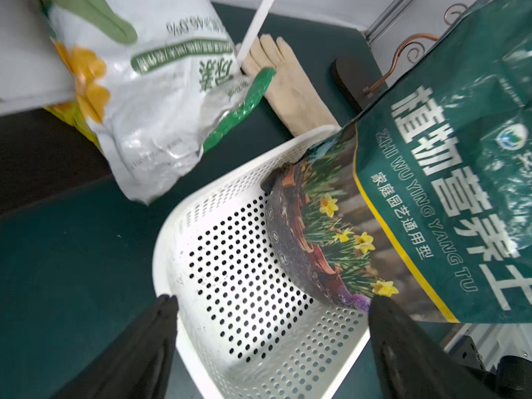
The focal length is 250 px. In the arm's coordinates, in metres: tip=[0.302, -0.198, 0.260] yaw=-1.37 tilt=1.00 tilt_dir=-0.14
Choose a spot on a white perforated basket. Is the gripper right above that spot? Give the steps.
White perforated basket: at (267, 344)
Where the gripper would land: (178, 302)
Gap right in the picture ≈ 0.115 m
Gap up in the picture ≈ -0.046 m
Picture right, in the arm's axes = (cos(yaw), sin(yaw)) = (cos(-1.37), sin(-1.37)) = (0.199, -0.980)
Picture up, in the arm's axes = (-sin(yaw), cos(yaw)) = (0.980, 0.199)
Move = gap right * picture right + gap up * picture up = 0.115 * (0.199, -0.980) + (-0.046) * (0.980, 0.199) = (-0.022, -0.122) m
Target = tip + move = (0.302, -0.198) + (-0.022, -0.122) = (0.280, -0.320) m
Length of the move = sqrt((-0.022)^2 + (-0.122)^2) = 0.124 m
Lined up (within 0.02 m)? 0.124 >= 0.02, so no
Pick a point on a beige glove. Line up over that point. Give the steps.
Beige glove: at (299, 106)
Where the gripper would land: (178, 302)
Gap right in the picture ≈ 0.166 m
Gap up in the picture ≈ 0.308 m
Picture right, in the arm's axes = (cos(yaw), sin(yaw)) = (cos(-1.37), sin(-1.37)) = (0.199, -0.980)
Picture up, in the arm's axes = (-sin(yaw), cos(yaw)) = (0.980, 0.199)
Move = gap right * picture right + gap up * picture up = 0.166 * (0.199, -0.980) + 0.308 * (0.980, 0.199) = (0.335, -0.101) m
Target = tip + move = (0.302, -0.198) + (0.335, -0.101) = (0.637, -0.299) m
Length of the move = sqrt(0.335^2 + (-0.101)^2) = 0.350 m
Lined up already (within 0.02 m)? 0.350 >= 0.02, so no
